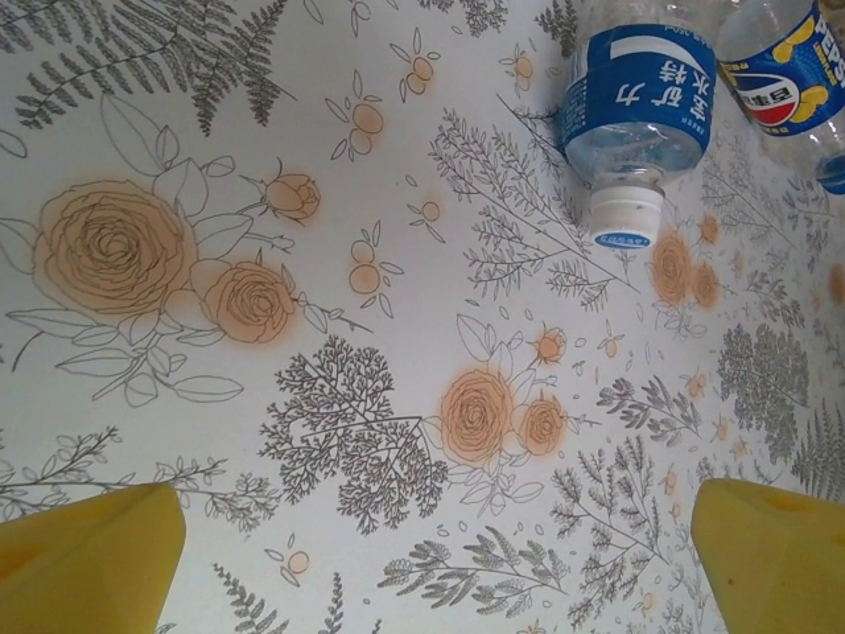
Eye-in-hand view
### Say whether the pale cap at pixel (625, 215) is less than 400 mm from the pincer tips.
Yes

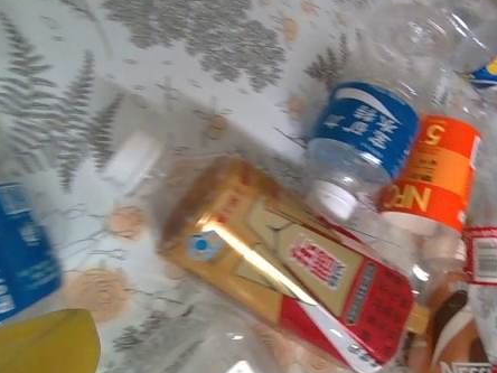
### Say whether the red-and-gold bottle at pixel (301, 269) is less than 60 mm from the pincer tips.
No

